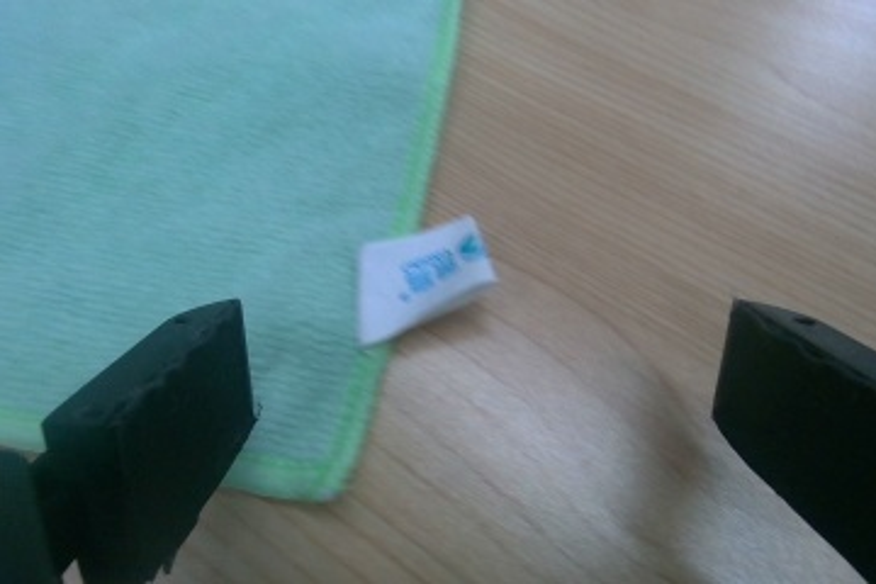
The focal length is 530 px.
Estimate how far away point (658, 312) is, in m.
0.119
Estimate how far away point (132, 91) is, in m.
0.152
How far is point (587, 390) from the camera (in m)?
0.111
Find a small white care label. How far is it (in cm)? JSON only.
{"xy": [427, 271], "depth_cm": 11.7}
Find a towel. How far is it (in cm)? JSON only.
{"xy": [178, 144], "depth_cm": 14.3}
